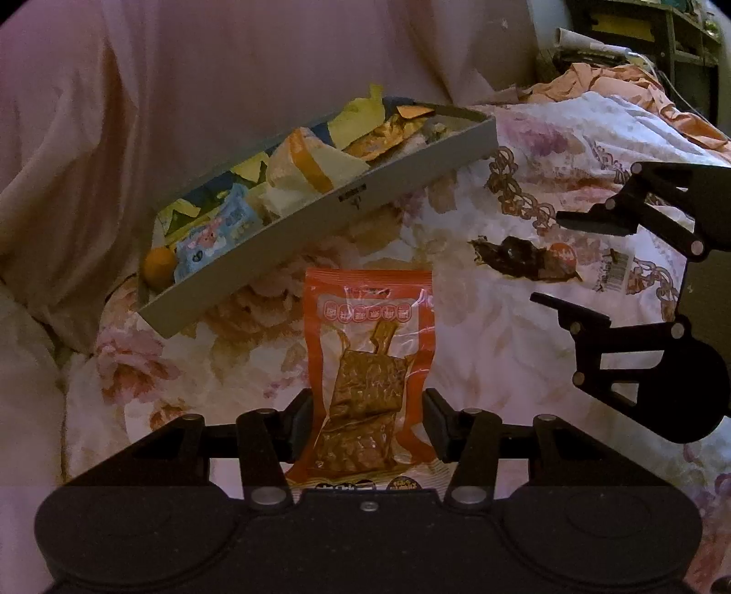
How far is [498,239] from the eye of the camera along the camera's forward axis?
0.30 m

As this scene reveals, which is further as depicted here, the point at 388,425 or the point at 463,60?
the point at 463,60

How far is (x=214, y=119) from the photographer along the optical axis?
0.42 metres

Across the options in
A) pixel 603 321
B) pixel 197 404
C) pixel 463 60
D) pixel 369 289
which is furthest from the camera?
pixel 463 60

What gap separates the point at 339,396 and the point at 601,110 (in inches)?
25.85

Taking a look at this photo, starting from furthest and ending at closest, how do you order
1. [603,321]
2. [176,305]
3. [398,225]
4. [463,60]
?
[463,60], [398,225], [176,305], [603,321]

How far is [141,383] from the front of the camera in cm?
25.4

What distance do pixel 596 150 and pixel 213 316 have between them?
0.49 m

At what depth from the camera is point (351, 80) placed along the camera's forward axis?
0.48 m

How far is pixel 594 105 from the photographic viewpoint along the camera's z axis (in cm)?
43.9

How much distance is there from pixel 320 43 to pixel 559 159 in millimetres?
398

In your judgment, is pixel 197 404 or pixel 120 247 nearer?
pixel 197 404

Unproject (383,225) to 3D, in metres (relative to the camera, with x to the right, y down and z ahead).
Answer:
(0.012, -0.080, 0.298)

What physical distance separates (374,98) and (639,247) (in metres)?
0.39

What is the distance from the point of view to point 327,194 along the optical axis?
23.0 centimetres

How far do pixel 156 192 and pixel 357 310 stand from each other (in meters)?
0.42

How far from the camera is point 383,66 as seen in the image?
500 millimetres

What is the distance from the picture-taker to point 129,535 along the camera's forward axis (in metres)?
0.04

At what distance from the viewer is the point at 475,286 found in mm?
273

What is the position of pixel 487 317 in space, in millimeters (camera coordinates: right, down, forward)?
(90, 2, 249)

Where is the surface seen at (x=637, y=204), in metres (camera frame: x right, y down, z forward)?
(0.138, -0.057, 0.128)

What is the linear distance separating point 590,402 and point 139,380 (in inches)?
14.15
